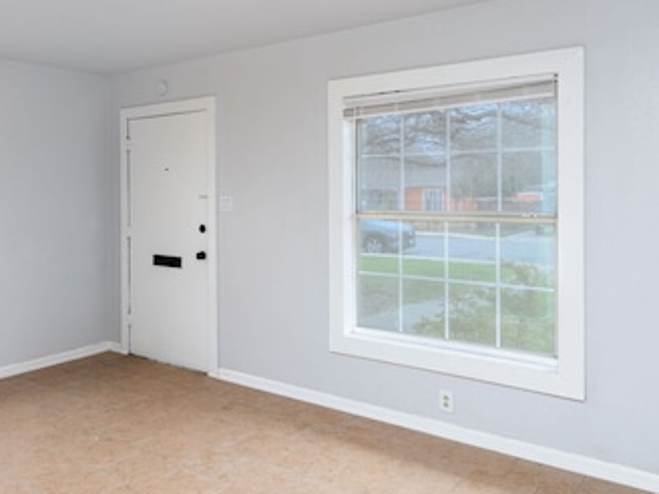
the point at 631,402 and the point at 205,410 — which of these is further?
the point at 205,410

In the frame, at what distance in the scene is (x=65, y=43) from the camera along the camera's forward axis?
391 cm

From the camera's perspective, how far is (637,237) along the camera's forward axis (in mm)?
3188

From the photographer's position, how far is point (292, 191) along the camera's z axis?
166 inches

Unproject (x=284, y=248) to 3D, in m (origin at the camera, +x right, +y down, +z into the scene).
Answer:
(-0.33, 0.00, 4.29)

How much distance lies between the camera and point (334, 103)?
13.0 feet

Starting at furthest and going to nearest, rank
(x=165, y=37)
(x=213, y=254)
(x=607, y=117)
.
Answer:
(x=213, y=254)
(x=165, y=37)
(x=607, y=117)

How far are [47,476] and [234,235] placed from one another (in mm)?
2075

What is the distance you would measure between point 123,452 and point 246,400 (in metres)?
1.05

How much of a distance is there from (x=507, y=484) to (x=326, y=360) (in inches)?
52.5

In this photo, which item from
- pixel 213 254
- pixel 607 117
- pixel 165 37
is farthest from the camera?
pixel 213 254

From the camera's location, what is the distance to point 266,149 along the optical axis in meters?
4.30

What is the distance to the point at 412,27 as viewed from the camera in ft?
12.0

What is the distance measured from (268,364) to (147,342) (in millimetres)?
1280

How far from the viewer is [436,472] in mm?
3326

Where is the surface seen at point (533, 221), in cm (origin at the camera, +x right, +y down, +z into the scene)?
(104, -14, 344)

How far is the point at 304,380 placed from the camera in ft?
14.1

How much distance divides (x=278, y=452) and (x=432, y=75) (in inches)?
90.0

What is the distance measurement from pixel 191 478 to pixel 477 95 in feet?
8.33

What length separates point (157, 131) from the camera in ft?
16.0

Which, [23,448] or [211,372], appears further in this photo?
[211,372]

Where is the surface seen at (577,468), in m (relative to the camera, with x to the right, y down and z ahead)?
(1.19, 1.09, 3.40)

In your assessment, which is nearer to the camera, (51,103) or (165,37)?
(165,37)
